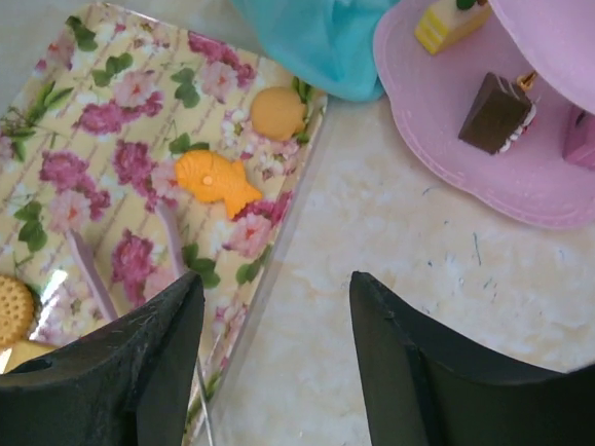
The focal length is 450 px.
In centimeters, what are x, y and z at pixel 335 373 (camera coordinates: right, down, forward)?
(2.5, 10.0, 29.6)

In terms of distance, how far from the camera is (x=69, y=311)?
0.943 ft

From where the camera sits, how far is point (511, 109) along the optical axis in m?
0.310

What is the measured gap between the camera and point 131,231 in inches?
12.03

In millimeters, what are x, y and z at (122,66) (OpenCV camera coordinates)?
(-138, -124, 345)

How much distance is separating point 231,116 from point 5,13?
209 millimetres

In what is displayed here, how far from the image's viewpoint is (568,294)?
32.5 centimetres

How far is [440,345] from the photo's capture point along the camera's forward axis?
8.5cm

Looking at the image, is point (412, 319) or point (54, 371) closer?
point (54, 371)

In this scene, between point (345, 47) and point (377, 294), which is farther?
point (345, 47)

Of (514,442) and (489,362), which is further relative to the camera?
(489,362)

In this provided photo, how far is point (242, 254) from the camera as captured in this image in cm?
30.9

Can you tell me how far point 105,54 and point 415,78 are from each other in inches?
9.79

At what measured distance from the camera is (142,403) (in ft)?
0.267

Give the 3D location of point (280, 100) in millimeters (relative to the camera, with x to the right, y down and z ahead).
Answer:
(-13, -92, 331)

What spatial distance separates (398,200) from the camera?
13.21 inches

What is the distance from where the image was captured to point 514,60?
1.236 ft

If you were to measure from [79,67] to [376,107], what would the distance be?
0.236m

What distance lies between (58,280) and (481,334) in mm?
291

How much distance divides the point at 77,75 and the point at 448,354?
355 mm

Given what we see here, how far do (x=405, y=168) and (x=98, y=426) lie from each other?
31.1 cm

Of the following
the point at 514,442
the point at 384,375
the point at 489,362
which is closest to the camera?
the point at 514,442

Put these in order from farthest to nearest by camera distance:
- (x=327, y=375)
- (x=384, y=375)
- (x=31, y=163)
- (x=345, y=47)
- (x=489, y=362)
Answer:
1. (x=345, y=47)
2. (x=31, y=163)
3. (x=327, y=375)
4. (x=384, y=375)
5. (x=489, y=362)
